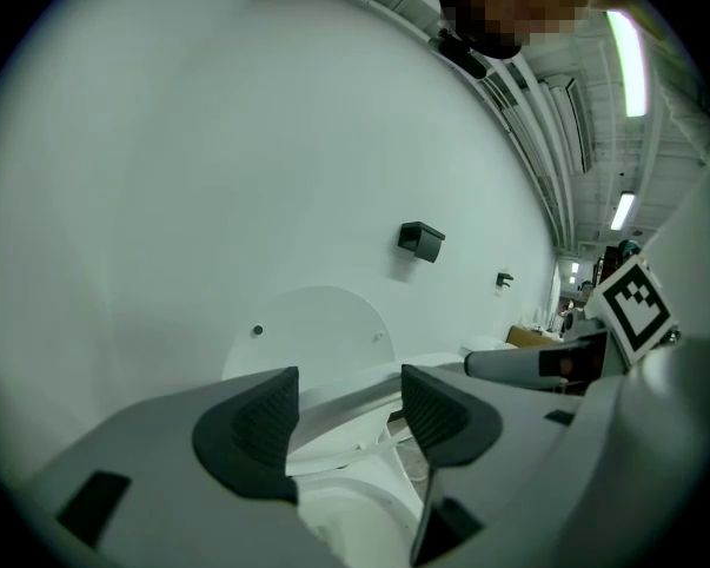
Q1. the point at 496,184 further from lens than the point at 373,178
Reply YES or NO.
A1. YES

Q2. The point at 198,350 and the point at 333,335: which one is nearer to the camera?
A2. the point at 333,335

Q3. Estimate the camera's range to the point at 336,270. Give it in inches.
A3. 24.9 inches

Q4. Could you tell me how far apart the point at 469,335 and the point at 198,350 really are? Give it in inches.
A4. 61.7 inches

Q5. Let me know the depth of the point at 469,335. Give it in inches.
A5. 46.4 inches

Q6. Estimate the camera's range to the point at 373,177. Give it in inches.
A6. 24.9 inches

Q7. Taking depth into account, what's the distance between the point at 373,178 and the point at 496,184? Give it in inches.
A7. 47.9 inches

